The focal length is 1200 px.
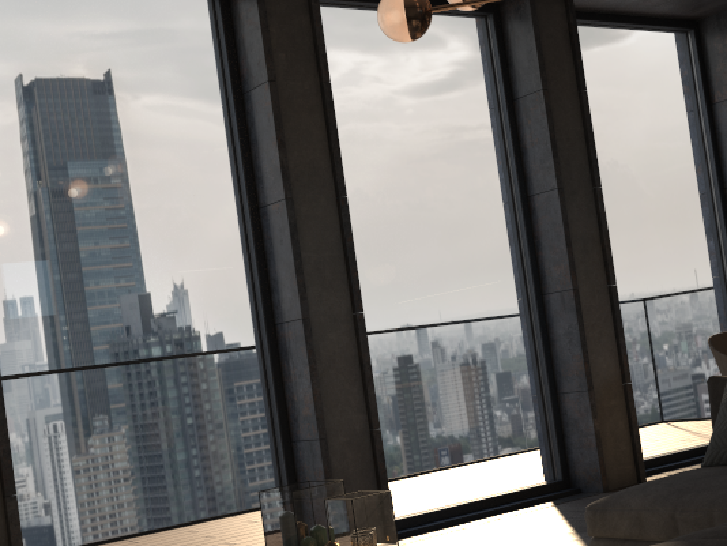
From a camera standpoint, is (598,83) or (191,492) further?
(598,83)

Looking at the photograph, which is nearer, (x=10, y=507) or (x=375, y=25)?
(x=10, y=507)

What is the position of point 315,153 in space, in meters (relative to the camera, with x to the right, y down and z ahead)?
(-0.25, -0.61, 6.16)

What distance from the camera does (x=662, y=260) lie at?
8022mm

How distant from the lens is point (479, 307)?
7.02 metres

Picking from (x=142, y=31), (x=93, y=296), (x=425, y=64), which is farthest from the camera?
(x=425, y=64)

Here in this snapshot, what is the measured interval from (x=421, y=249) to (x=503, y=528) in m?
1.65

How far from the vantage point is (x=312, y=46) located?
20.5 ft

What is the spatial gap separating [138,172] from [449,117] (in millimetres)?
2067

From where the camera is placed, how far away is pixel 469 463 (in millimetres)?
6798

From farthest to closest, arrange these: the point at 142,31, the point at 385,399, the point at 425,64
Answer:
the point at 425,64 > the point at 385,399 > the point at 142,31

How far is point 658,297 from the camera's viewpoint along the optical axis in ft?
26.1

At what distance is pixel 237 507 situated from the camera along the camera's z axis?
5.90m

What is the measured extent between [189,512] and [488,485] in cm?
191

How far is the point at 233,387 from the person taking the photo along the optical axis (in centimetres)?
598

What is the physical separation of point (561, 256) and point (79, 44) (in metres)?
3.03

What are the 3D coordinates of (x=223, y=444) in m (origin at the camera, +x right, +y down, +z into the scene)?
(-0.69, 0.85, 5.90)

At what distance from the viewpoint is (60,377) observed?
547 centimetres

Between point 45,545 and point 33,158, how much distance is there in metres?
1.76

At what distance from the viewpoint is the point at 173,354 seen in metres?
5.82

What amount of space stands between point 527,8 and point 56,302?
3.39 meters

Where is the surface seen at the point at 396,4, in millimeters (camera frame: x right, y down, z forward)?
(113, -910, 4126)
